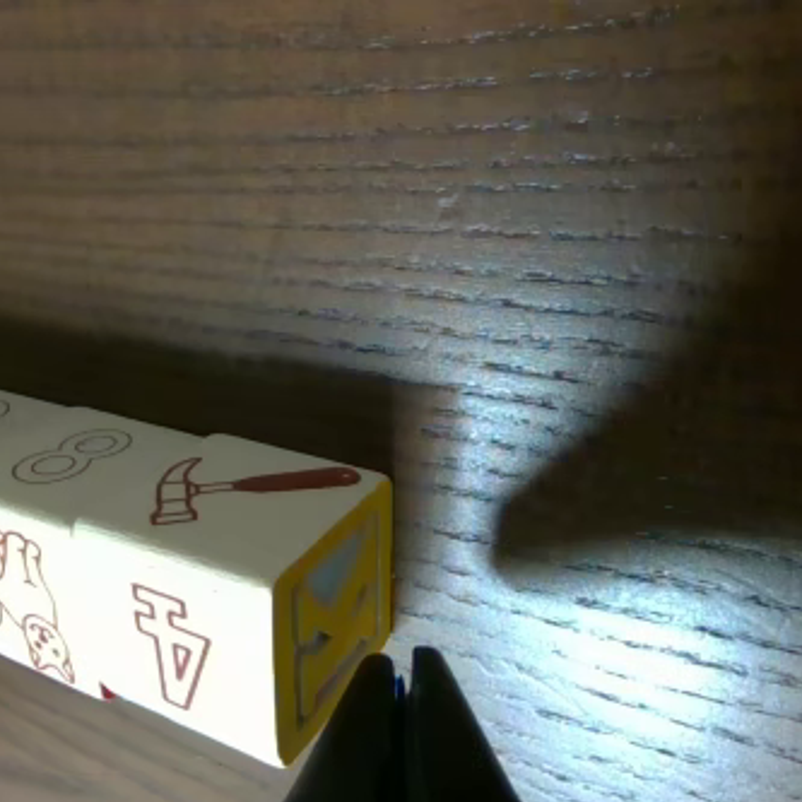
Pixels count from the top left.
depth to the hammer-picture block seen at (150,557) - 0.09 meters.
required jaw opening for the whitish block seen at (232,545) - 0.04 meters.
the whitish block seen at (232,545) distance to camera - 0.09 meters.
